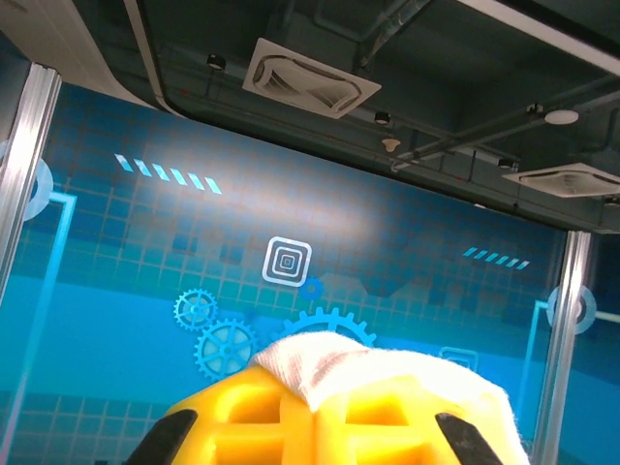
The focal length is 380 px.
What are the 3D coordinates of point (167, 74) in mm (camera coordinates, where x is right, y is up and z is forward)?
(-1312, 1451, 3440)

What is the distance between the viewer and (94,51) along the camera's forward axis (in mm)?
3165

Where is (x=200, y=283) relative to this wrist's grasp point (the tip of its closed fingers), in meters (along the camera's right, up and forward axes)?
(-0.208, -0.062, 0.616)

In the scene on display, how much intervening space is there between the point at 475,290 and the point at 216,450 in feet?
3.044

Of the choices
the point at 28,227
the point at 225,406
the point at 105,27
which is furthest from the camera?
the point at 105,27

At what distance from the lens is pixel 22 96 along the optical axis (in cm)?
58.9

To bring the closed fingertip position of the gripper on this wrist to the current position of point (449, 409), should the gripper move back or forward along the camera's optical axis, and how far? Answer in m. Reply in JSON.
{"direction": "back", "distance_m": 0.029}

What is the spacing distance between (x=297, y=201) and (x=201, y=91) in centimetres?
331.1

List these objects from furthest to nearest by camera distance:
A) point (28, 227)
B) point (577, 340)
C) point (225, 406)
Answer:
1. point (577, 340)
2. point (28, 227)
3. point (225, 406)

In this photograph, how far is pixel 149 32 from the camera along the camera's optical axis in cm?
268.6

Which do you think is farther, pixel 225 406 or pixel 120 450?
pixel 120 450

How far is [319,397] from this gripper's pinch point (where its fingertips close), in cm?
2.6

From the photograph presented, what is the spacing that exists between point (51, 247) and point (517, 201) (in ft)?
15.349

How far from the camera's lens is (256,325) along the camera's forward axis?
0.740m

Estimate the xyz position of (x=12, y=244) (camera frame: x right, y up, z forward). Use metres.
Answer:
(-0.485, -0.021, 0.608)

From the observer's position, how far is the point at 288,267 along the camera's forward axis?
2.488 ft

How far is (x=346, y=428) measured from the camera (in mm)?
59

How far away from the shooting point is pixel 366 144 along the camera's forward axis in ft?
12.999

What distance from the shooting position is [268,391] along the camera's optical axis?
7.1 centimetres

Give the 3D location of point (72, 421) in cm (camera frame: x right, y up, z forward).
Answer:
(-41.0, -32.8, 64.4)

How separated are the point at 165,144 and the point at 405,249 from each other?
1.758ft

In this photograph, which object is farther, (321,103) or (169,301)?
(321,103)

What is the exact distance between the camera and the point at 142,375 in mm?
679

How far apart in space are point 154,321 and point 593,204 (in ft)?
17.974

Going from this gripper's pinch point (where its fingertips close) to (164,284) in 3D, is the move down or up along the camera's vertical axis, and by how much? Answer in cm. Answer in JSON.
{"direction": "down", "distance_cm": 6.2}

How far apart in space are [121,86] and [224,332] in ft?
12.414
